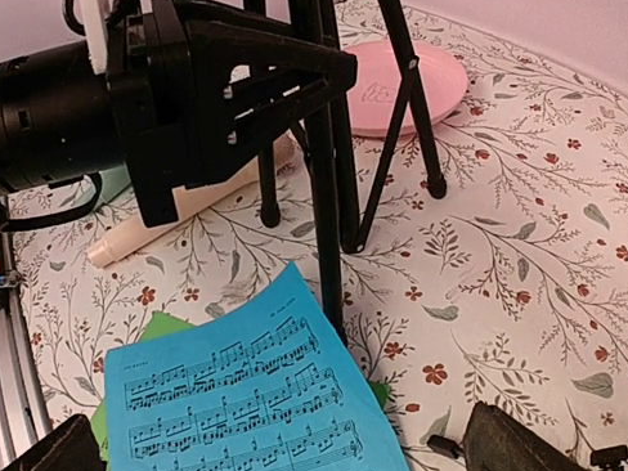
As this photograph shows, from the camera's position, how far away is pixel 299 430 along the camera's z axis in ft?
0.921

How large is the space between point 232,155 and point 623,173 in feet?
1.316

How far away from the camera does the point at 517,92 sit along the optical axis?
0.474m

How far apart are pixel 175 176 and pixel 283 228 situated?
25.7 cm

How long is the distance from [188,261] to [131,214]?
11.2 centimetres

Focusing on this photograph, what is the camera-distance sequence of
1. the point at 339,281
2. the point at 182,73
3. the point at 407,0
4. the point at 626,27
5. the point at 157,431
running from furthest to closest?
the point at 407,0, the point at 626,27, the point at 157,431, the point at 339,281, the point at 182,73

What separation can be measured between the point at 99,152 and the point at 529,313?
30.3 centimetres

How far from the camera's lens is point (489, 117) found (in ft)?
1.476

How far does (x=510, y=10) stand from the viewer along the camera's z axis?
21.24 inches

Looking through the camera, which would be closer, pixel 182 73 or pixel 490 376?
pixel 182 73

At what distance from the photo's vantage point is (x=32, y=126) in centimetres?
13.4

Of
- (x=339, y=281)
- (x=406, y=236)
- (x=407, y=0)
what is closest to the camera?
(x=339, y=281)

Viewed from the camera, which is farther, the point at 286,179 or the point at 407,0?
the point at 407,0

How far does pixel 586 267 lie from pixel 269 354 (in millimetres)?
265

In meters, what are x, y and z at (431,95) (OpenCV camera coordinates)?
(0.140, -0.161, 0.483)

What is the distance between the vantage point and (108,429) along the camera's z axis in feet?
0.972

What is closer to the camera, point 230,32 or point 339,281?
point 230,32

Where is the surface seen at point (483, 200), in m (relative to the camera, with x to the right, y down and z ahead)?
(0.155, -0.031, 0.380)

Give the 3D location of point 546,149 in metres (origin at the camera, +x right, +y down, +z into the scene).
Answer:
(0.242, -0.085, 0.405)

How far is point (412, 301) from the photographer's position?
1.086ft

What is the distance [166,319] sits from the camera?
1.171 ft

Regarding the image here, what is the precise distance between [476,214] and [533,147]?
117 mm

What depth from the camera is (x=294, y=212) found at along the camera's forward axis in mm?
412
